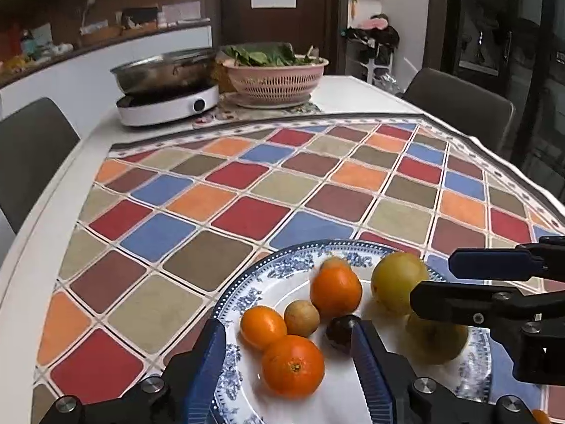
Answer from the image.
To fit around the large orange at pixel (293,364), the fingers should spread 4 cm.
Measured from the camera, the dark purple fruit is 21 cm away.
